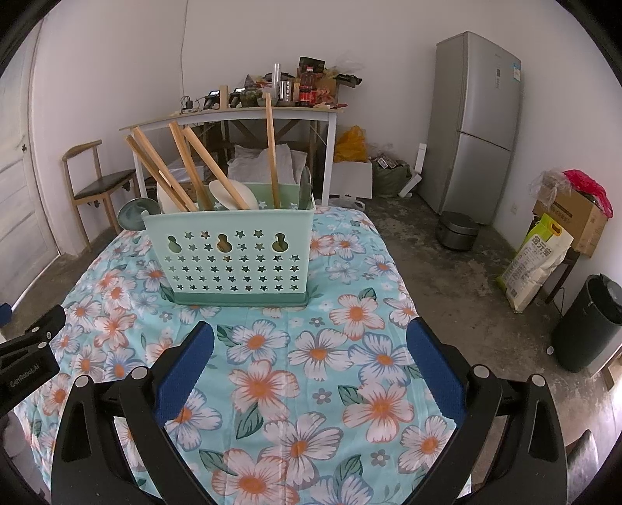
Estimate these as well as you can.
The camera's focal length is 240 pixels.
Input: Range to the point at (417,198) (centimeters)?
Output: approximately 209.4 centimeters
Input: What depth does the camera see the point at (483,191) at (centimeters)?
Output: approximately 154.9 centimeters
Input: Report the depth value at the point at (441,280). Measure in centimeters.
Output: approximately 113.4 centimeters
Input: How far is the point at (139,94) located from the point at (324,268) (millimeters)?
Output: approximately 2272 millimeters
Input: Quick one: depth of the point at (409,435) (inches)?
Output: approximately 6.5 inches
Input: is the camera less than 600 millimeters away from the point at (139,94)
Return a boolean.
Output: false
